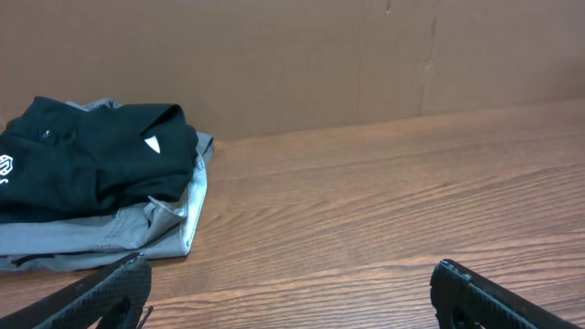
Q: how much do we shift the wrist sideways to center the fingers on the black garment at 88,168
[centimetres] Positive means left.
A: 22.9
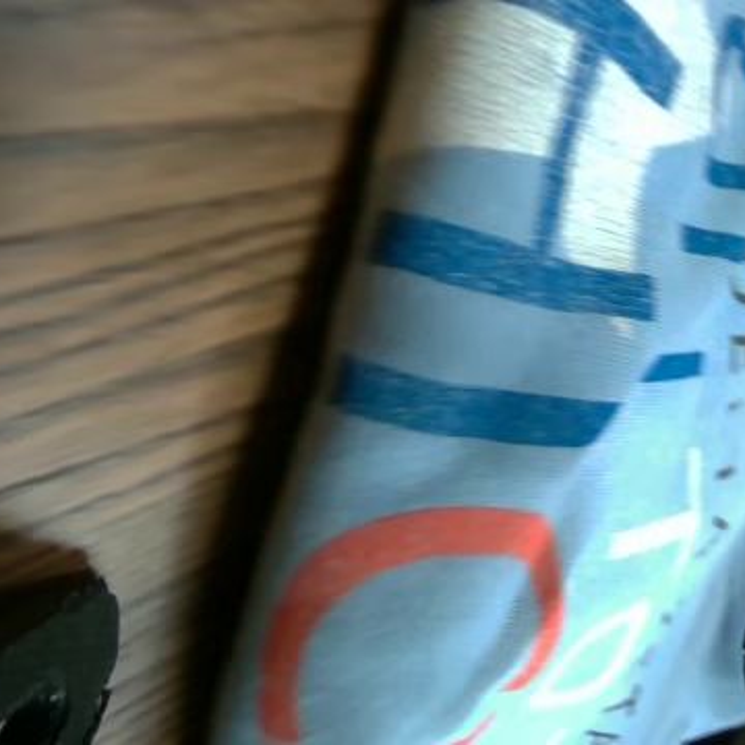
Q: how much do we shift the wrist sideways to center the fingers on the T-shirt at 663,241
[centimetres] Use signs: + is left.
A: -4.1
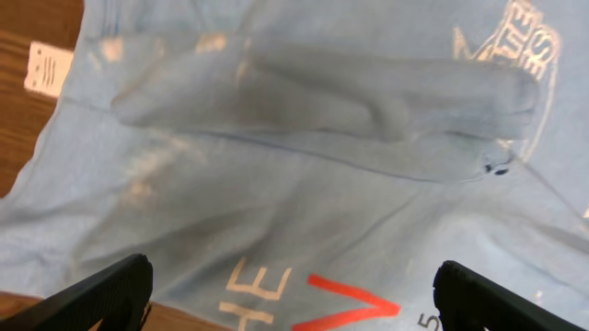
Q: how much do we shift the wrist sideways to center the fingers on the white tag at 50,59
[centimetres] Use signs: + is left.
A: 13.7
